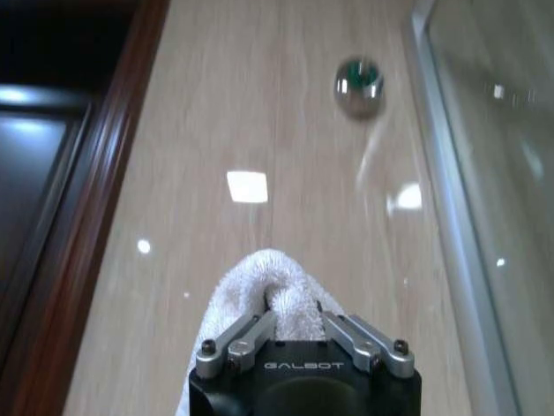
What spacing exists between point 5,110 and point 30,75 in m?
0.079

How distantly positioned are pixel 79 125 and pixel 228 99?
0.357 metres

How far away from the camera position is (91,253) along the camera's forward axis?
1.354 feet

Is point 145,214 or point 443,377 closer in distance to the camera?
point 443,377

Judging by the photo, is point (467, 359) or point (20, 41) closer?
point (467, 359)

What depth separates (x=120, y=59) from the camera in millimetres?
565

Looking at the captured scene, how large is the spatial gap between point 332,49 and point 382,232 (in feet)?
1.025

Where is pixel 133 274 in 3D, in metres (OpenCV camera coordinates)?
(-0.210, 0.073, 0.423)

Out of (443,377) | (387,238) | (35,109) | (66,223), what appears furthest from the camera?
(35,109)

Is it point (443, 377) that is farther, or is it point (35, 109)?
point (35, 109)

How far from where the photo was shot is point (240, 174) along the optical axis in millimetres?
480

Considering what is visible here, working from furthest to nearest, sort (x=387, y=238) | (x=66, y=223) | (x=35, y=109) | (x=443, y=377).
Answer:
(x=35, y=109)
(x=66, y=223)
(x=387, y=238)
(x=443, y=377)

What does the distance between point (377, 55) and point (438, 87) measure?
0.135 meters

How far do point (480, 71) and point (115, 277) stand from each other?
58.2 cm

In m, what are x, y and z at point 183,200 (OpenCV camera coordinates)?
(-0.149, -0.009, 0.466)

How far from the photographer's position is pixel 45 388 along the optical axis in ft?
1.140

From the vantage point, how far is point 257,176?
1.570 feet

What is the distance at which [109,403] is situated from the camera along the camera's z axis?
1.184ft

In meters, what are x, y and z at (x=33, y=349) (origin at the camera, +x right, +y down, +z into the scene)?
(-0.313, 0.137, 0.372)

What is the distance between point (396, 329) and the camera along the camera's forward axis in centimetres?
38.4

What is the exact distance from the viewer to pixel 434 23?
0.530m

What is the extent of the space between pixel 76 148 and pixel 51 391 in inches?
15.97

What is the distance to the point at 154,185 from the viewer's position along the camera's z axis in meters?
0.477
